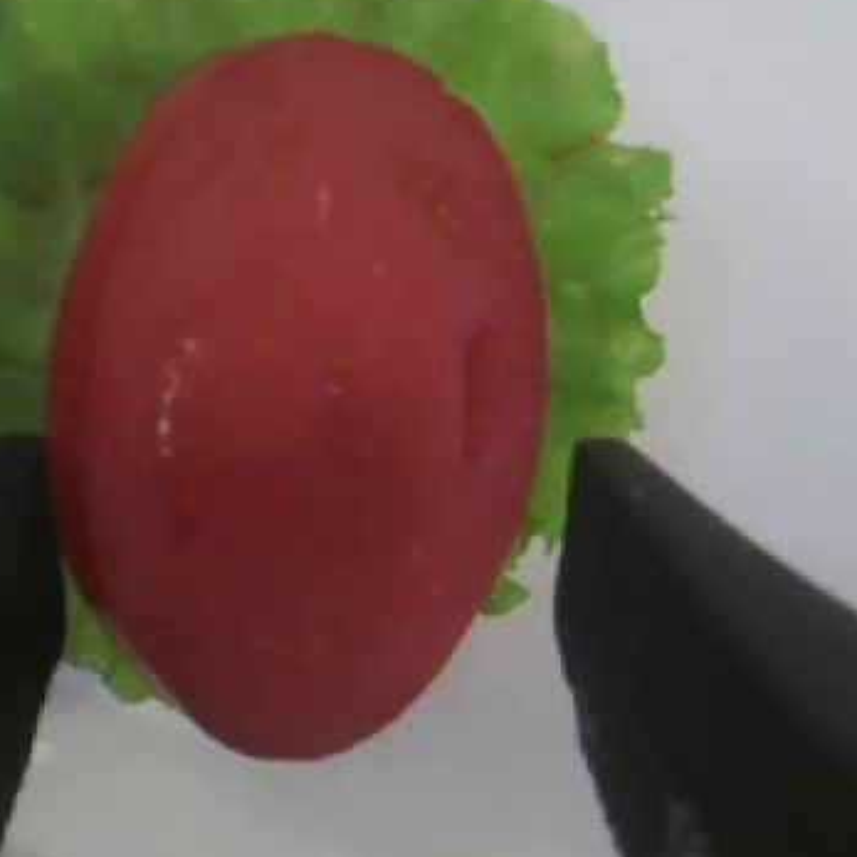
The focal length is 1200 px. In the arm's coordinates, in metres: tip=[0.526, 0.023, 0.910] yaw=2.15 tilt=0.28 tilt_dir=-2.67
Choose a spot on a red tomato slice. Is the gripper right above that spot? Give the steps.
Red tomato slice: at (302, 393)
Going straight down, the gripper lands at: (316, 528)
Offset right in the image: about -0.002 m
Offset up in the image: about 0.013 m
Image right, in the arm's axes = (cos(yaw), sin(yaw)) = (cos(2.15), sin(2.15)) = (-0.547, 0.837)
Image up, in the arm's axes = (-sin(yaw), cos(yaw)) = (-0.837, -0.547)
Move = offset right * image right + offset up * image up = -0.002 * (-0.547, 0.837) + 0.013 * (-0.837, -0.547) = (-0.010, -0.009) m
New position = tip + move = (0.526, 0.023) + (-0.010, -0.009) = (0.516, 0.014) m
Distance to move = sqrt((-0.010)^2 + (-0.009)^2) = 0.013 m
Lined up (within 0.02 m)? 0.013 < 0.02, so yes
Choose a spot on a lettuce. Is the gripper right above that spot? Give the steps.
Lettuce: at (18, 144)
Going straight down, the gripper lands at: (316, 528)
Offset right in the image: about -0.041 m
Offset up in the image: about 0.038 m
Image right, in the arm's axes = (cos(yaw), sin(yaw)) = (cos(2.15), sin(2.15)) = (-0.547, 0.837)
Image up, in the arm's axes = (-sin(yaw), cos(yaw)) = (-0.837, -0.547)
Move = offset right * image right + offset up * image up = -0.041 * (-0.547, 0.837) + 0.038 * (-0.837, -0.547) = (-0.009, -0.055) m
New position = tip + move = (0.526, 0.023) + (-0.009, -0.055) = (0.517, -0.032) m
Distance to move = sqrt((-0.009)^2 + (-0.055)^2) = 0.056 m
Lined up (within 0.02 m)? 0.056 >= 0.02, so no
